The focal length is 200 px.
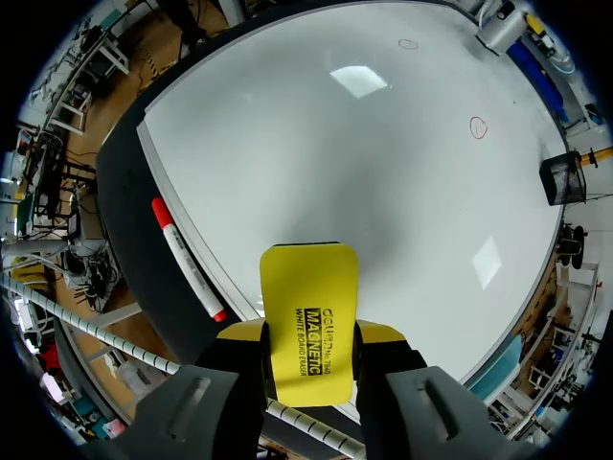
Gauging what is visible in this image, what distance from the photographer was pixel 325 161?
0.169m

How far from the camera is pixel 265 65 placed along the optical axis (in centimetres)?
17.2

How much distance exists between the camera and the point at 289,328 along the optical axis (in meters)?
0.090

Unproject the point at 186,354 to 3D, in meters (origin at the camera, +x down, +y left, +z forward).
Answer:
(0.137, 0.144, 0.169)

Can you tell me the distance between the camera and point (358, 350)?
80mm

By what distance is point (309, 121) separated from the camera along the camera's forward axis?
17.0cm

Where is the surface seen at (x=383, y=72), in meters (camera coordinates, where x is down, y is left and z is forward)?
(-0.191, -0.085, 0.169)

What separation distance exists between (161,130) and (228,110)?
0.320ft

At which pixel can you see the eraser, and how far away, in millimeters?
[308,287], 90 millimeters

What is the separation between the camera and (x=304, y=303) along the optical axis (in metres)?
0.090

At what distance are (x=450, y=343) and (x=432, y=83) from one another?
31.6 centimetres

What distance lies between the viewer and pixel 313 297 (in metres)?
0.090

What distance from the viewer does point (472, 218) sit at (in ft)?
0.543

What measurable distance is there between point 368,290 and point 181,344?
8.32 inches

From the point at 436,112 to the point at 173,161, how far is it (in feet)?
0.980
